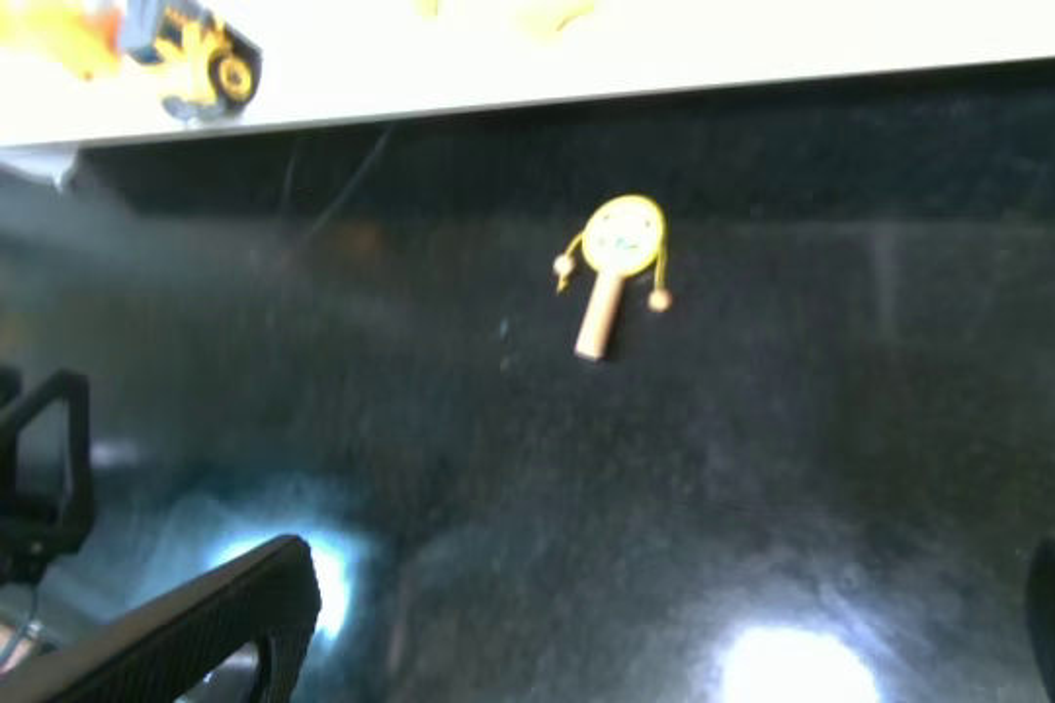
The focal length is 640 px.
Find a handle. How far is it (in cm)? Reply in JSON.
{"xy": [606, 295], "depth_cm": 37.3}
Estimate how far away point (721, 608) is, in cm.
32.0
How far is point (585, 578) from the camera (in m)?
0.35
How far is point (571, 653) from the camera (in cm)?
34.3
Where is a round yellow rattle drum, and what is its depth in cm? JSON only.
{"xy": [622, 235], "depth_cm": 38.4}
